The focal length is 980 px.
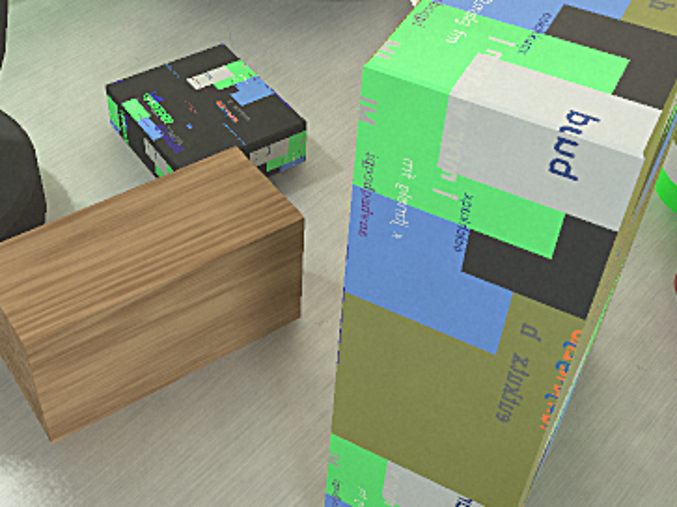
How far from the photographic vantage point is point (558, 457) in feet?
1.320

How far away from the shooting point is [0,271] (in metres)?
0.370

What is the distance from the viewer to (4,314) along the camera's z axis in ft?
1.169

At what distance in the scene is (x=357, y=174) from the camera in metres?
0.230

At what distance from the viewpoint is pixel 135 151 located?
515 millimetres

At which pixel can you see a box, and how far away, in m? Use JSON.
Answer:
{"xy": [513, 192], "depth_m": 0.212}
